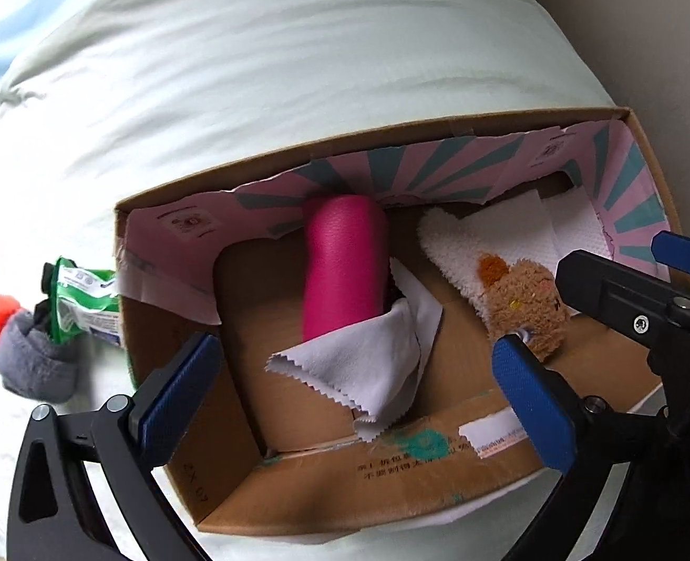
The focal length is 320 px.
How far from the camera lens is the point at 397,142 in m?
0.136

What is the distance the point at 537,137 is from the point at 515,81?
15.3 centimetres

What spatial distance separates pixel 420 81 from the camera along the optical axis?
0.235 meters

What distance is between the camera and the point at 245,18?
0.806ft

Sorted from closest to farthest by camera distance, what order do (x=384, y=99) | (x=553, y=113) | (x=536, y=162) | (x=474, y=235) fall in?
(x=553, y=113), (x=536, y=162), (x=474, y=235), (x=384, y=99)

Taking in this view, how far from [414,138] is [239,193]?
0.281 ft

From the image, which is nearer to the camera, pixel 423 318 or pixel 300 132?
pixel 423 318

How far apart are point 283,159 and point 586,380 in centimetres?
21.2

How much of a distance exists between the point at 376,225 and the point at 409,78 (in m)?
0.167

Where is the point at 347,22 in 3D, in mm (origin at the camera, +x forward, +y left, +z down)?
(242, 0, -250)

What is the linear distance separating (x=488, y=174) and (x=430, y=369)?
13.4 cm

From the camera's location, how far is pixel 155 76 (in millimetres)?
245

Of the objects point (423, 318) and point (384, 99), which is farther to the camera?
point (384, 99)

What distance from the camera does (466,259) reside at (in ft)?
0.641

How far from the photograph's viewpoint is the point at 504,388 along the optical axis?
0.097 metres

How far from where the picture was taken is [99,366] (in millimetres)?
226

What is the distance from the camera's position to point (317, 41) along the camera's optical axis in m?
0.241

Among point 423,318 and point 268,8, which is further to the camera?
point 268,8

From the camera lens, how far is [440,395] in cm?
21.3

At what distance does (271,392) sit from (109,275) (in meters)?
0.170

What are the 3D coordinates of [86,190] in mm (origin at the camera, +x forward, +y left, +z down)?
(239, 263, -81)

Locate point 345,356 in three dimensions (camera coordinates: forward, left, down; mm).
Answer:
(143, 0, 34)

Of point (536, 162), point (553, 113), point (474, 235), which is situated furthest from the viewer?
point (474, 235)
